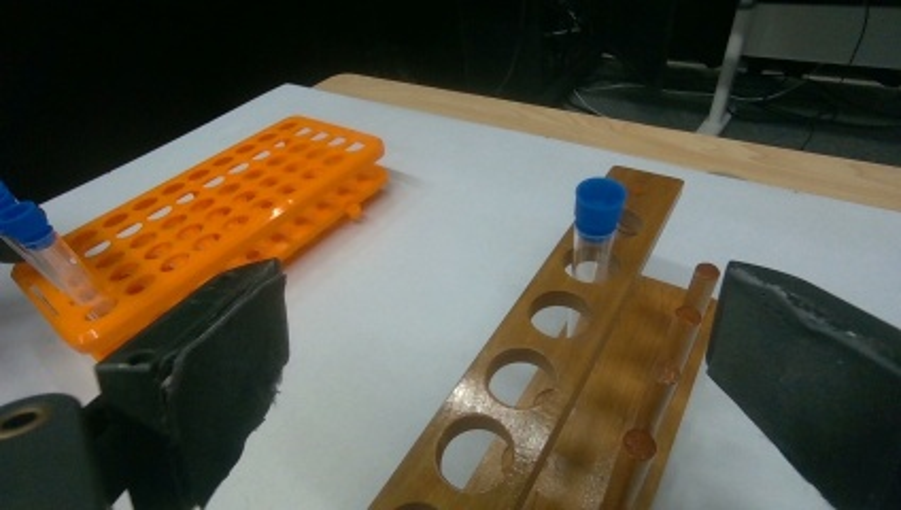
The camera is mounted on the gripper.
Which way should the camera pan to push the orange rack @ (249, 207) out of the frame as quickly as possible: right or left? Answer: Right.
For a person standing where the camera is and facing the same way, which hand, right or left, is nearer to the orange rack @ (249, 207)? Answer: Left.
